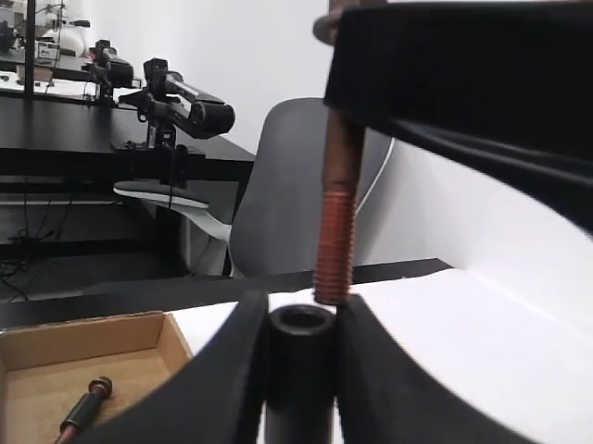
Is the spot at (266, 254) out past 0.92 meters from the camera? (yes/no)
Yes
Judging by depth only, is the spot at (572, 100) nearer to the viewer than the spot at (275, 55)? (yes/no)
Yes
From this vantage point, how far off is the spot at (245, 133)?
Approximately 1.556 meters
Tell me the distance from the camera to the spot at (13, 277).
Approximately 1.819 meters
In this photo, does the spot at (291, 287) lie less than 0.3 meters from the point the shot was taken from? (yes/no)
No
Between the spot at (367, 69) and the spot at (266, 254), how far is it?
Approximately 1.085 meters
